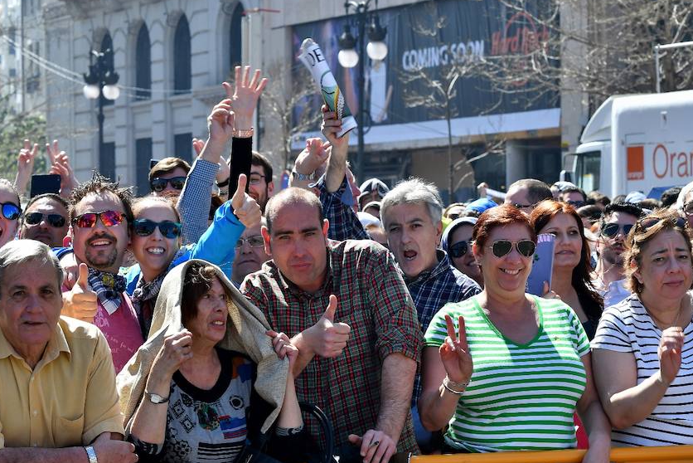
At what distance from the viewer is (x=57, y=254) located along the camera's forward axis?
1082 centimetres

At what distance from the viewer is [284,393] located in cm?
861

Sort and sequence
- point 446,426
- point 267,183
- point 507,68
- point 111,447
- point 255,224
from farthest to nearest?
point 507,68
point 267,183
point 255,224
point 446,426
point 111,447

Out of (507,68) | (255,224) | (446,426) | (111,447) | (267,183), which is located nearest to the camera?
(111,447)

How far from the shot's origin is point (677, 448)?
8.95m

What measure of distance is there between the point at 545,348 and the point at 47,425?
7.45 feet

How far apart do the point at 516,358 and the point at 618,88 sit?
35.8m

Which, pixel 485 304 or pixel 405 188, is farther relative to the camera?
pixel 405 188

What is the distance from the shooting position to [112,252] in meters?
10.3

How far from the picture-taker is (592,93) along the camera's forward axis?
45.3 metres

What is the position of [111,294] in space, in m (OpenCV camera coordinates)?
(-1.10, 0.30, 9.66)

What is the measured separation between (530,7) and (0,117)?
23278 millimetres

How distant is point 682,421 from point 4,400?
3.07 meters

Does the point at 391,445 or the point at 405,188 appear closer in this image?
the point at 391,445

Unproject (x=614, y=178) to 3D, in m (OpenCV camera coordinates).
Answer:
(4.13, -0.81, 31.72)

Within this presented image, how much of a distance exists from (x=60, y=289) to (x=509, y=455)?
203cm

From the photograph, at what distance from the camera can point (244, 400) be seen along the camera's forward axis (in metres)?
8.77

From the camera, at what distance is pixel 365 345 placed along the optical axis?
9.51 metres

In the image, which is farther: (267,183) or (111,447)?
(267,183)

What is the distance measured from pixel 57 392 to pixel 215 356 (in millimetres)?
1073

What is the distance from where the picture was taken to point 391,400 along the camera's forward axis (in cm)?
901

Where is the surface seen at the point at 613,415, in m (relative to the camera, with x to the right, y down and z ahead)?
(1.16, 0.80, 9.00)

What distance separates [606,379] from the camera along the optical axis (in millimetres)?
9134
